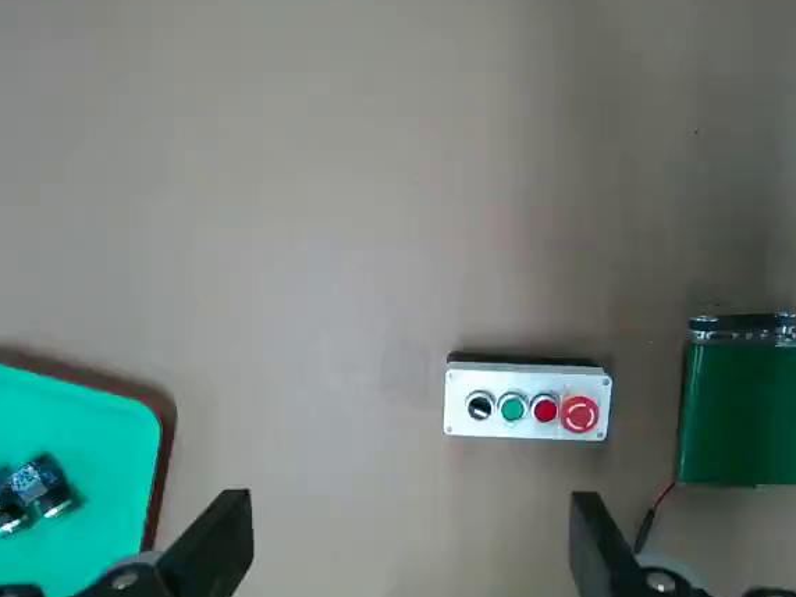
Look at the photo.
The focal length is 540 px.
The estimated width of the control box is 3.1 in.
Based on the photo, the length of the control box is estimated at 6.7 in.
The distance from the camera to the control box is 21.7 in.
